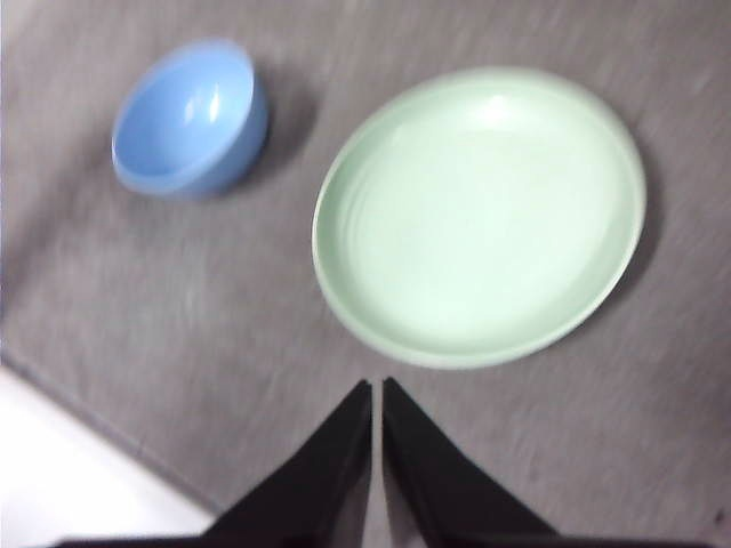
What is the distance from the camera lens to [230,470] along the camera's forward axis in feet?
1.100

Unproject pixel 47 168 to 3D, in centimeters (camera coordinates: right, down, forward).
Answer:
(-33.9, -10.8, 53.5)

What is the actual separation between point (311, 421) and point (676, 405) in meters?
0.205

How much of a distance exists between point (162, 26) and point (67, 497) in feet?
1.529

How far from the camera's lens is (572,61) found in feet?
1.165

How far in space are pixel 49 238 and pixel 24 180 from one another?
0.100 metres

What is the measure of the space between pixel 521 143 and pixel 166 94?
0.309 m

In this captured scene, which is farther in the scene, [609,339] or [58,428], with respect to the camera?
[58,428]

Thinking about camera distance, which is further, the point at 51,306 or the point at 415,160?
the point at 51,306

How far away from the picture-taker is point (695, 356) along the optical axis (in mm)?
263

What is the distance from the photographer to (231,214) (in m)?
0.417

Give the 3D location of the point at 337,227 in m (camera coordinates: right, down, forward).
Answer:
(-0.026, -0.031, 0.361)

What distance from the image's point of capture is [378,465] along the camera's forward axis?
0.302 m

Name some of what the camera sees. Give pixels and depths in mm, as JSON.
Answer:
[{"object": "bowl", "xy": [191, 118], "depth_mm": 466}]

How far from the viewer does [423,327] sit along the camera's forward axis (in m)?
0.319

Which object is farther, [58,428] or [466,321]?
[58,428]

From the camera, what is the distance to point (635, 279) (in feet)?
0.946

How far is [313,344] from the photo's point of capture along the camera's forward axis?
34.7 centimetres
